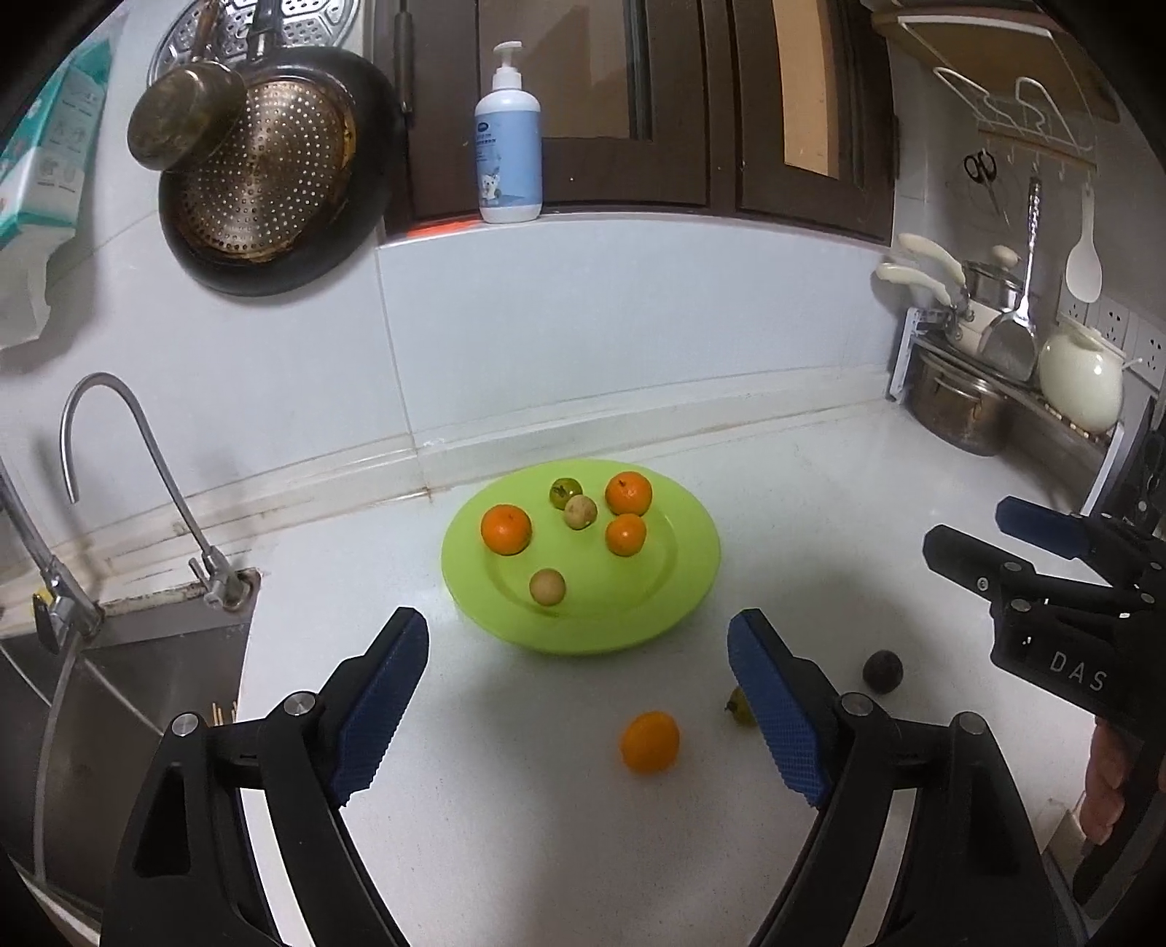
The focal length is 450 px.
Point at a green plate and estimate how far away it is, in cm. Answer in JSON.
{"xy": [656, 620], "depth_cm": 28.7}
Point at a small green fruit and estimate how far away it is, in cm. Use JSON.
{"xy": [563, 492], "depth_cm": 38.9}
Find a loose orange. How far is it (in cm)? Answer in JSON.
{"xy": [650, 741], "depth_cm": 20.7}
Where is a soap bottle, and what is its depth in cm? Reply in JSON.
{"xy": [509, 138], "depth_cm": 29.0}
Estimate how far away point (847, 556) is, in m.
0.34
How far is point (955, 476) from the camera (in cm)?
43.4
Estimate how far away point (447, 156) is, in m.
0.33
